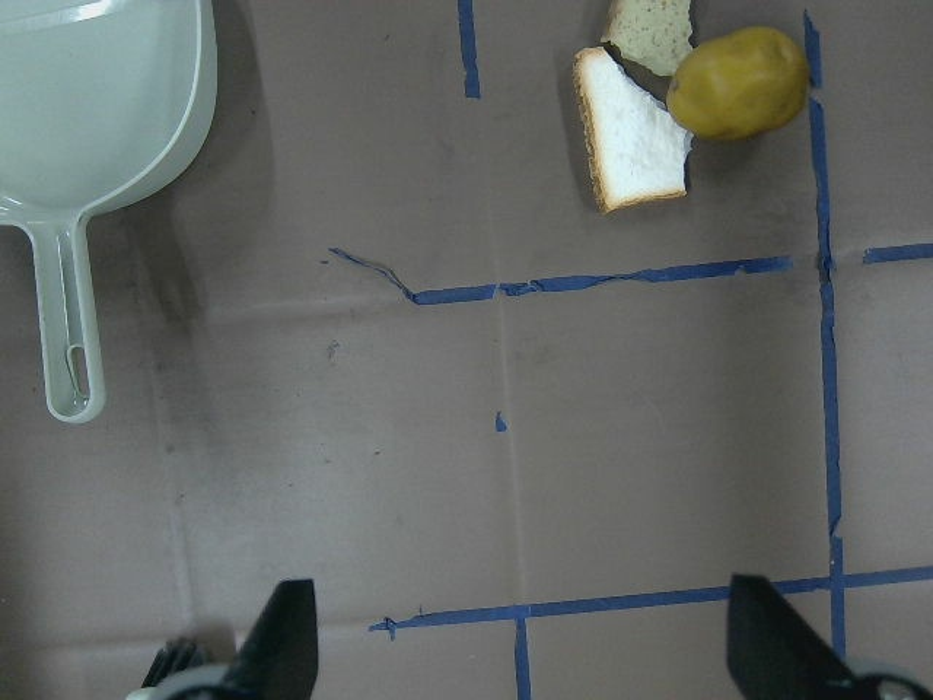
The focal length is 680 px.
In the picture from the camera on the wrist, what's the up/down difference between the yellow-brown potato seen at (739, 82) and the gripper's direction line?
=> Up by 19.2 centimetres.
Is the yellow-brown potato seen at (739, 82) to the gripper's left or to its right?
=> Right.
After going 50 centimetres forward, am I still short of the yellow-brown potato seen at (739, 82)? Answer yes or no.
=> No.
